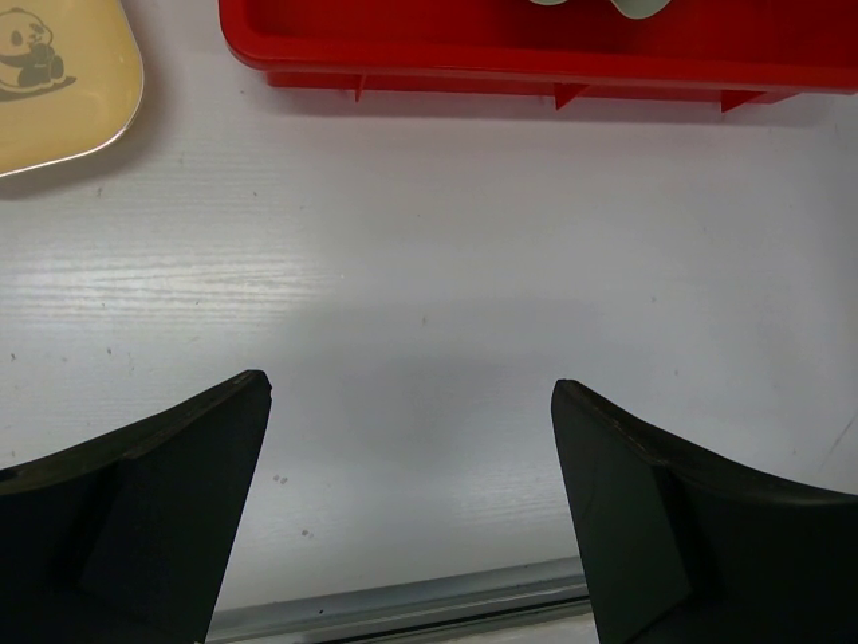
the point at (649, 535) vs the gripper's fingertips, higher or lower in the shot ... lower
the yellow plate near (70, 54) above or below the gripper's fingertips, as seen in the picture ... above
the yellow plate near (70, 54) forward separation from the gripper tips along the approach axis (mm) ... 235
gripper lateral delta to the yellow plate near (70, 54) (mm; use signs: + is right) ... -207
